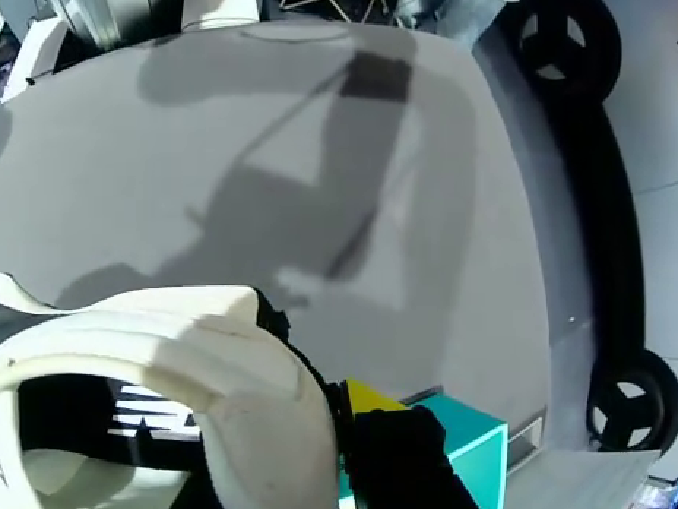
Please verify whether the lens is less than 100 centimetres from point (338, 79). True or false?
True.
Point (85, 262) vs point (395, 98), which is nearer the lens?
point (85, 262)
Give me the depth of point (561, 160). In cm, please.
173.9
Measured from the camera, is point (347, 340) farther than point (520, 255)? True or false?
False.
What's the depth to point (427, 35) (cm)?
48.7
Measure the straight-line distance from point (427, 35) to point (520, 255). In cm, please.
46.0
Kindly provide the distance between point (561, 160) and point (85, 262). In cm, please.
251.0
